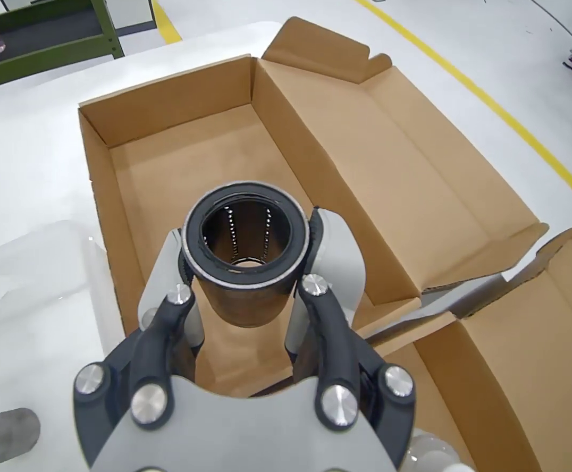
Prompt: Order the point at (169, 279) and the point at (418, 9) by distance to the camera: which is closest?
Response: the point at (169, 279)

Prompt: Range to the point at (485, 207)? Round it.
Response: 0.34 m

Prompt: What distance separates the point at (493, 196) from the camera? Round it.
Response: 0.34 m

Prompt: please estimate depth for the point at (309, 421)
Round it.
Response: 0.06 m

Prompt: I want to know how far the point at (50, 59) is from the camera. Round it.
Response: 0.58 m

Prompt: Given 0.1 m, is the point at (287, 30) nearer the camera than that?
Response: no

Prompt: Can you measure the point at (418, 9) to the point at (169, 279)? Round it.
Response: 2.74 m

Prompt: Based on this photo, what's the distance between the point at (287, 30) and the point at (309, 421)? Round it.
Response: 0.37 m

